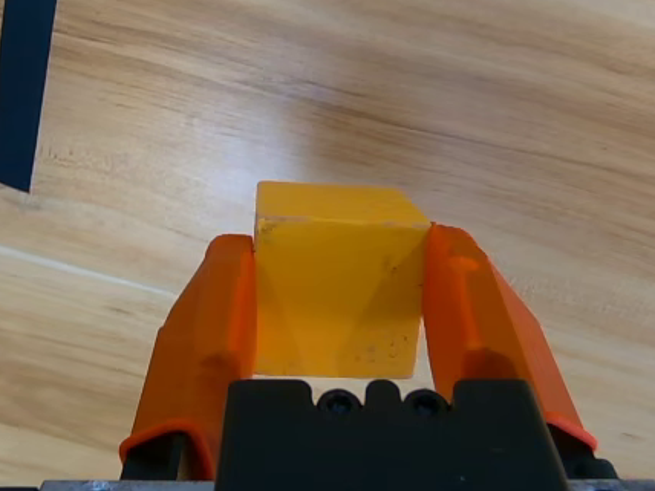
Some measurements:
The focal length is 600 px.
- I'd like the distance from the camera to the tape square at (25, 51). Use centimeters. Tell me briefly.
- Looks like 22.7 centimetres.
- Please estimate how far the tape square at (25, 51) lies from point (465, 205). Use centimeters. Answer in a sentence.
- That's roughly 18.5 centimetres.
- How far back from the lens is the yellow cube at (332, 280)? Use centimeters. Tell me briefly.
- Approximately 14.0 centimetres.
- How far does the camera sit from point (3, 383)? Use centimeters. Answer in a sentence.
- It's 27.9 centimetres away.
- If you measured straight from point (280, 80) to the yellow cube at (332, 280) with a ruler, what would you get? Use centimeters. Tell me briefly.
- approx 11.5 centimetres
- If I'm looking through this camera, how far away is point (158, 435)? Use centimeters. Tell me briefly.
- 9.0 centimetres.
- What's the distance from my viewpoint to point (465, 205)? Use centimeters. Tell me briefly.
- Looks like 24.3 centimetres.
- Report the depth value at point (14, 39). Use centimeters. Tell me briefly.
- Somewhere near 22.6 centimetres.
